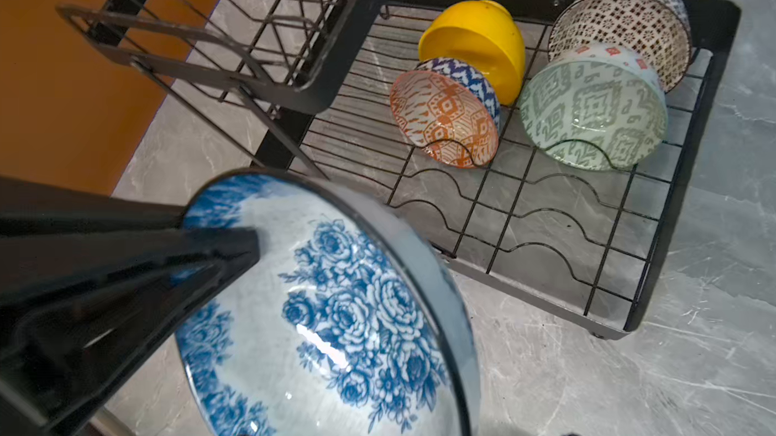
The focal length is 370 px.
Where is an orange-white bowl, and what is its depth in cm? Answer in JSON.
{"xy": [441, 115], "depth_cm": 41.3}
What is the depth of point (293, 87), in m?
0.179
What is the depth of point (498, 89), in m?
0.375
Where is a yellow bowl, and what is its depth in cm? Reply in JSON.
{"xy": [482, 41], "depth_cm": 33.3}
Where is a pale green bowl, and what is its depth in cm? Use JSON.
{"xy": [590, 110], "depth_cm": 36.1}
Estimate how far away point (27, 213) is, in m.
0.095
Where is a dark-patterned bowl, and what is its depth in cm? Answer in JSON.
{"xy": [626, 19], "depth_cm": 28.9}
